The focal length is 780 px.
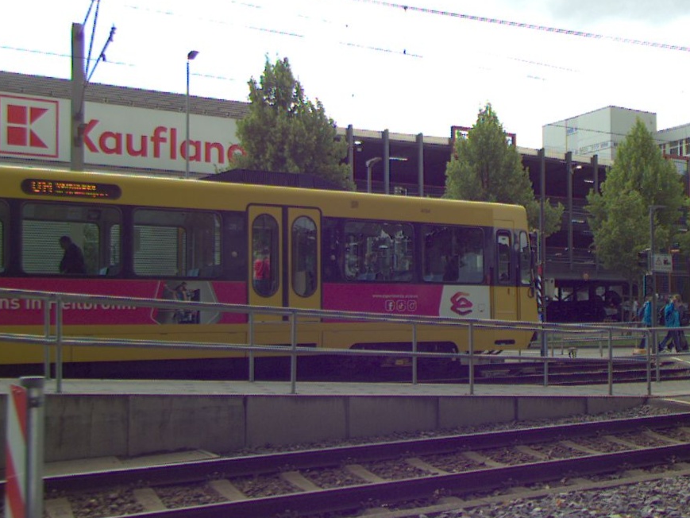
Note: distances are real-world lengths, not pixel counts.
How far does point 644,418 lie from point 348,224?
9.37 m

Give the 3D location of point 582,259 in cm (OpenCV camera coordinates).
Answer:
(1623, 5, 5256)

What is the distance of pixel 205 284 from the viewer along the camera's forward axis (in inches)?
536

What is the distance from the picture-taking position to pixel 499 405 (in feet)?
31.6

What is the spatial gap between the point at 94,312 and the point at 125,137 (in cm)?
2785

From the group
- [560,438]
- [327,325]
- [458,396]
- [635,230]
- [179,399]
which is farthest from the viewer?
[635,230]

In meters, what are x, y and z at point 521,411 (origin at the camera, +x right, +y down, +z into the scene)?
(2.25, 1.88, 9.81)

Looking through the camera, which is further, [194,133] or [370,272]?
[194,133]

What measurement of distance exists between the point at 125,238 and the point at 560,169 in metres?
49.2

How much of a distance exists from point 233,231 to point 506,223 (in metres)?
6.02

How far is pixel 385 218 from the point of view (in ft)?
49.9

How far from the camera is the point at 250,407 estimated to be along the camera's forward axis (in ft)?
26.8

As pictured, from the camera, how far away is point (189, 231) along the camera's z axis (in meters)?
16.2

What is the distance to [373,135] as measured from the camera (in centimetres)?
4596

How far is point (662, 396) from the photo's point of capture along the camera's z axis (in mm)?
10522

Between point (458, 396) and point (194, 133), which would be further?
point (194, 133)

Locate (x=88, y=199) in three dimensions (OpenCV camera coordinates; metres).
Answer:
(-4.13, -0.92, 12.91)

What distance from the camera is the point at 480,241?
1619 centimetres

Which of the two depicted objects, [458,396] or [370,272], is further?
[370,272]

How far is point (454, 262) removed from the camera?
632 inches

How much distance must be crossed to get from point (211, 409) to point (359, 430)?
173 centimetres

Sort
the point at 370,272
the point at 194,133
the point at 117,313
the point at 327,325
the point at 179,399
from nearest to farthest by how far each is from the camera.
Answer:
the point at 179,399
the point at 117,313
the point at 327,325
the point at 370,272
the point at 194,133

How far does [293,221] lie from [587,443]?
32.0 ft
